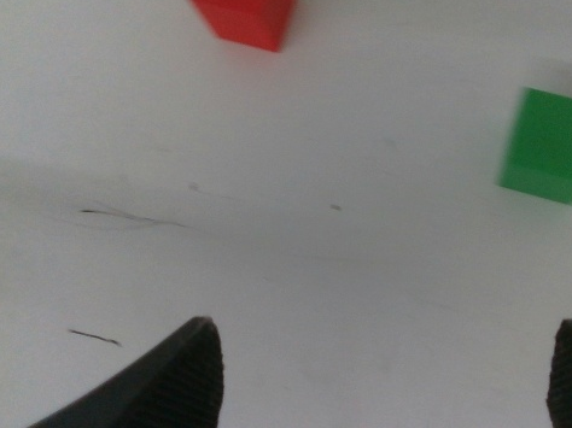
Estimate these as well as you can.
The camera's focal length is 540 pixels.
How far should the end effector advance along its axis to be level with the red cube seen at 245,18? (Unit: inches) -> 11.3 in
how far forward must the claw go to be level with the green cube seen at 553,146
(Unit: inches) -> 8.0 in
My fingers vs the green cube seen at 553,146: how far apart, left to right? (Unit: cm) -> 10.4 cm to the right
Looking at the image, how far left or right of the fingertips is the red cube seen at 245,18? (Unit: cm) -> 8.3 cm to the left
